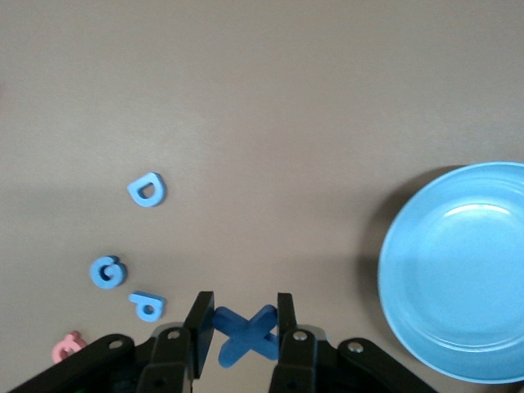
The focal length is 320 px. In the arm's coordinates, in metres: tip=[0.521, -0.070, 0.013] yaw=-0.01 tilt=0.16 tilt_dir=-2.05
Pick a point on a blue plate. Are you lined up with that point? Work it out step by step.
Blue plate: pixel (452, 265)
Spot straight below the gripper: (244, 320)
Offset right in the image ≈ 0.170 m
Offset up in the image ≈ -0.026 m, ignoring height (the point only appears above the landing spot because of the viewpoint)
Image right, in the arm's axes = (cos(yaw), sin(yaw)) = (cos(-0.01), sin(-0.01)) = (1.000, -0.010)
Image up, in the arm's axes = (-sin(yaw), cos(yaw)) = (0.010, 1.000)
Move = offset right * image right + offset up * image up = 0.170 * (1.000, -0.010) + (-0.026) * (0.010, 1.000) = (0.170, -0.028) m
Target = tip + move = (0.521, -0.070) + (0.170, -0.028) = (0.691, -0.098) m
Length of the move = sqrt(0.170^2 + (-0.028)^2) = 0.172 m
Lined up (within 0.02 m)? 0.172 >= 0.02, so no
